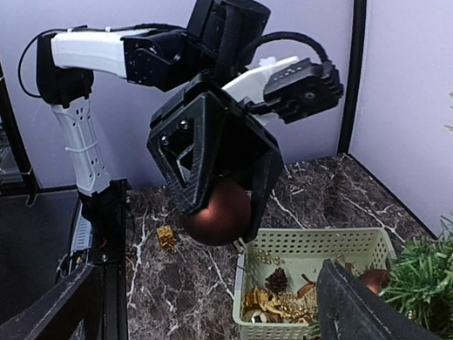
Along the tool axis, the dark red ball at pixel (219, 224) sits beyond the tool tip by 7 cm.
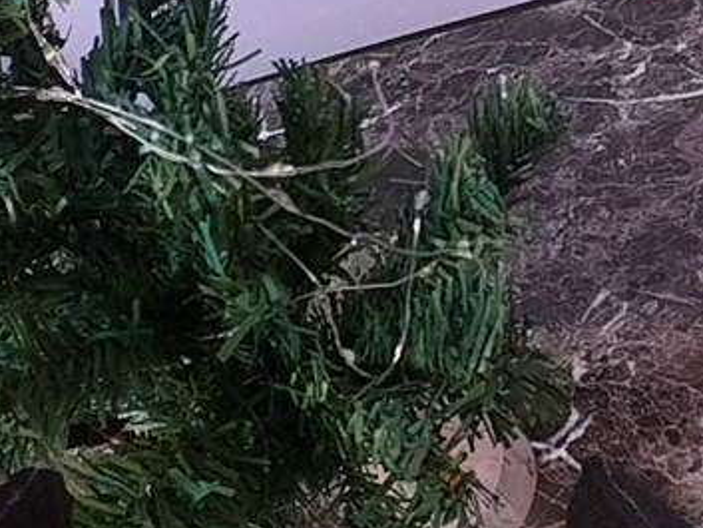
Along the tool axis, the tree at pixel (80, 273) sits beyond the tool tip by 8 cm.
